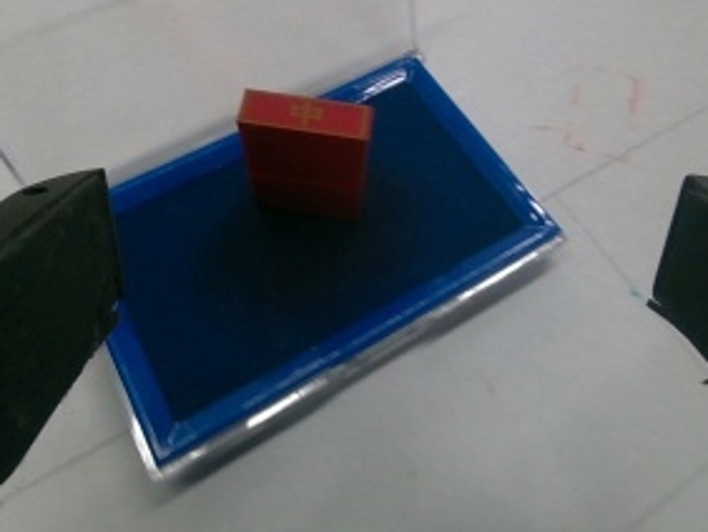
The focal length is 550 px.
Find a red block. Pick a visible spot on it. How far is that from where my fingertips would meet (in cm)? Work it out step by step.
Where the fingertips would meet: pixel (375, 217), depth ≈ 10.8 cm
Red block: pixel (305, 154), depth ≈ 14.5 cm
Ahead = object depth - fingertip depth = 14.5 - 10.8 = 3.7 cm
Right of the fingertips ≈ -1.7 cm
Down from the fingertips ≈ -1.8 cm
Distance = sqrt(ahead^2 + right^2 + down^2) = sqrt(3.7^2 + (-1.7)^2 + (-1.8)^2) = 4.5 cm
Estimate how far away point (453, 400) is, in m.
0.160
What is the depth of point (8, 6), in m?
0.221
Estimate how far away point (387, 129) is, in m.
0.184
